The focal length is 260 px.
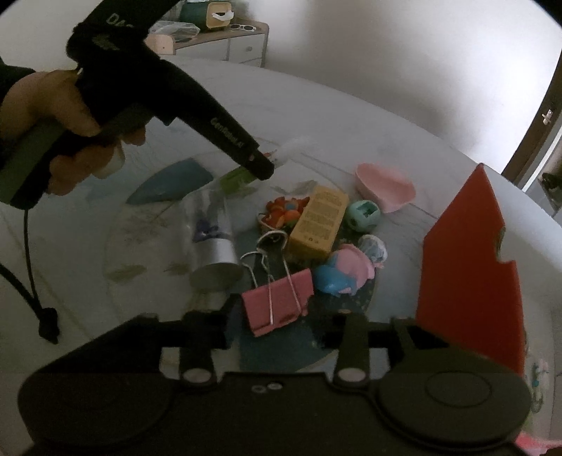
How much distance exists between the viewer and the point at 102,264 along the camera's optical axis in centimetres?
17.1

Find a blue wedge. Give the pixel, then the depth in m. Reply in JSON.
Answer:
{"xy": [172, 184], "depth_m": 0.229}

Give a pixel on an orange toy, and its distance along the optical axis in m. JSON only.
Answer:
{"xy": [284, 212], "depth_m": 0.202}

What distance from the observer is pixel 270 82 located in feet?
1.365

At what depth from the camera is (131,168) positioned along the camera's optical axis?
23.6cm

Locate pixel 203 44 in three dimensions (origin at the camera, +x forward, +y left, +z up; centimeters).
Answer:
(61.2, 21.7, 60.0)

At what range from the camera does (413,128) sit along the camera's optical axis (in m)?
0.401

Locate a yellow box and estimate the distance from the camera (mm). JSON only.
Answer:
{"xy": [318, 220], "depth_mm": 187}

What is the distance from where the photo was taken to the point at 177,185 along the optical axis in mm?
228

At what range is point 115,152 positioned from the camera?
14.4 centimetres

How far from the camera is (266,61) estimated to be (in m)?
0.960

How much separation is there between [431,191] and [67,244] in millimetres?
400

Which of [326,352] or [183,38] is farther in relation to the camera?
[183,38]

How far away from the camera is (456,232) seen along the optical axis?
0.558ft

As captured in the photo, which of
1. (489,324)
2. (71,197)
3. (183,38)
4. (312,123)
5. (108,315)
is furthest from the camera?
(183,38)

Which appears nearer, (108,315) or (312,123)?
(108,315)

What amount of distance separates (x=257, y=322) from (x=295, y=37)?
3.718 feet

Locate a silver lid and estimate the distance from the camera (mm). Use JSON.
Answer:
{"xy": [214, 241], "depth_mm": 158}

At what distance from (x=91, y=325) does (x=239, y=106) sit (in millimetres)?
330

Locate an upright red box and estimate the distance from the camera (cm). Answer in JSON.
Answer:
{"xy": [467, 280], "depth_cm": 13.2}

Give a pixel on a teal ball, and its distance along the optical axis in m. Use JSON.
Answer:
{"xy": [363, 214], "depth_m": 0.217}

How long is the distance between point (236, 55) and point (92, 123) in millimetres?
924

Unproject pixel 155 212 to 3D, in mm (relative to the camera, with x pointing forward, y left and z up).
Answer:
(208, 103, 23)
